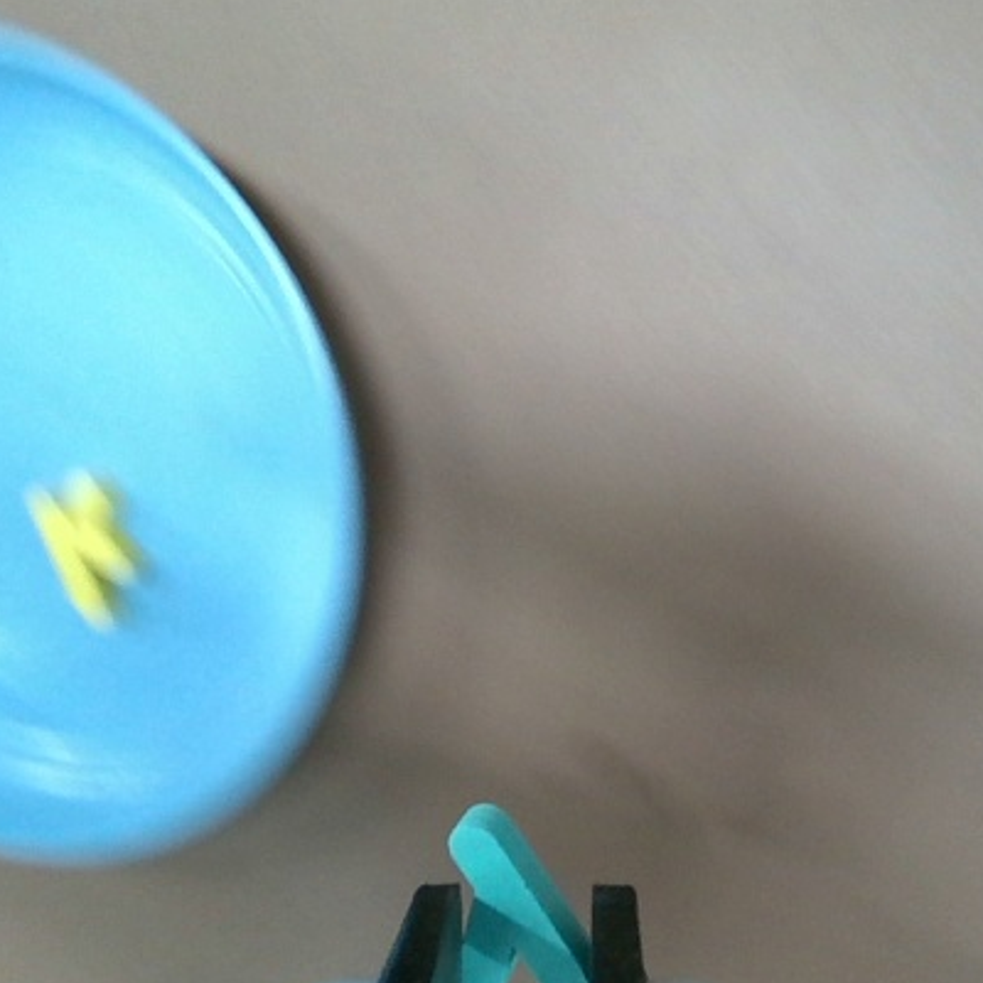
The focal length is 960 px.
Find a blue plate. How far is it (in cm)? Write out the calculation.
Pixel: (43, 301)
Edges: (74, 57), (74, 861)
Span in pixels = 861 - 57 = 804 px
Actual span: about 19.2 cm
Distance from the camera = focal length * actual span / span in pixels = 960 * 19.2 / 804 = 22.9 cm
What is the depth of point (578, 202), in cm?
21.2
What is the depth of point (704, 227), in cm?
20.8
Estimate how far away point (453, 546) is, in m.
0.236
